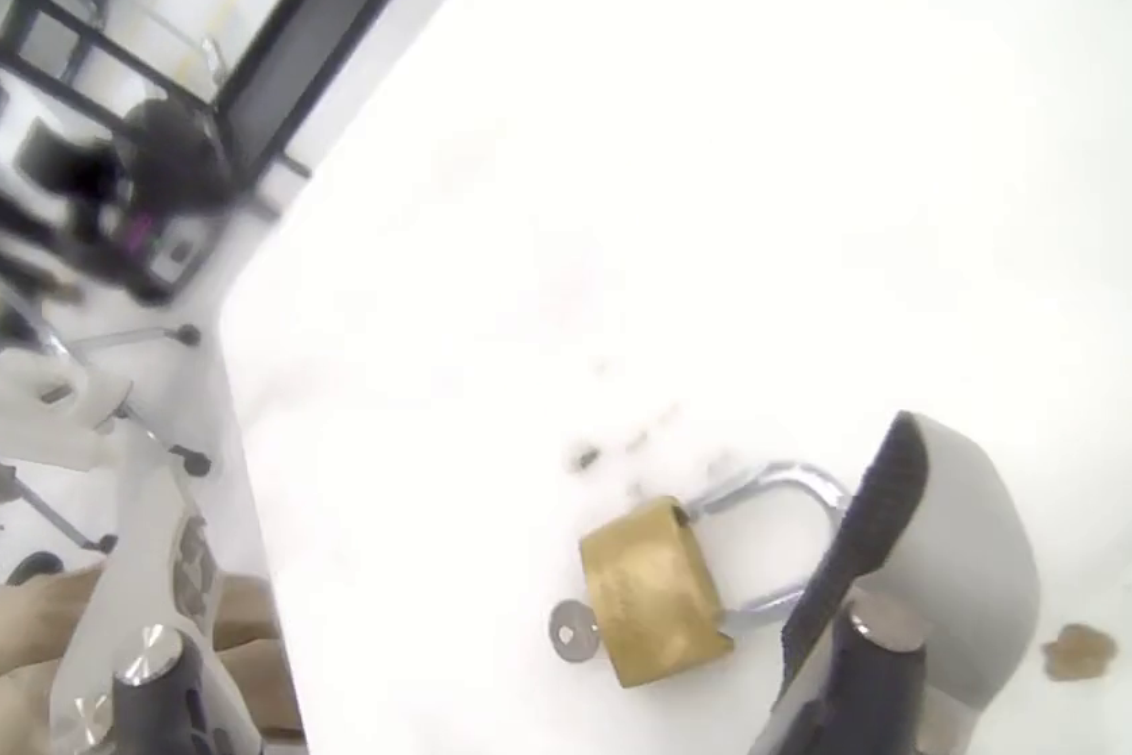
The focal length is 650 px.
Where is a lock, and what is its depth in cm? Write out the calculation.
Pixel: (655, 609)
Endpoints: (673, 497), (729, 651)
Apparent span = √((729 − 673)² + (651 − 497)²) = 164 px
Real span ≈ 4.3 cm
Depth = focal length × real span ÷ apparent span = 650 × 4.3 ÷ 164 = 17.0 cm
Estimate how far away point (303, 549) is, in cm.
31.1
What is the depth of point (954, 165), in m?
0.17
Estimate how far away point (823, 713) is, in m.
0.07
